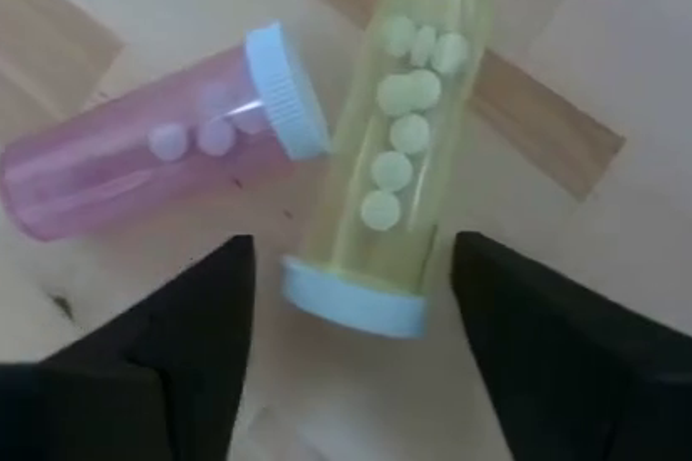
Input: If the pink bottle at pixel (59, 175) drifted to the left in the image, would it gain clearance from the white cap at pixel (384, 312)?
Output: yes
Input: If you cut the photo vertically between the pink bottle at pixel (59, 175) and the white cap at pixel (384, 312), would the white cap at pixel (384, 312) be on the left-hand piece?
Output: no
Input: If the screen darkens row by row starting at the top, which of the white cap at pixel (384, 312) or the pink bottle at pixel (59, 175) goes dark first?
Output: the pink bottle
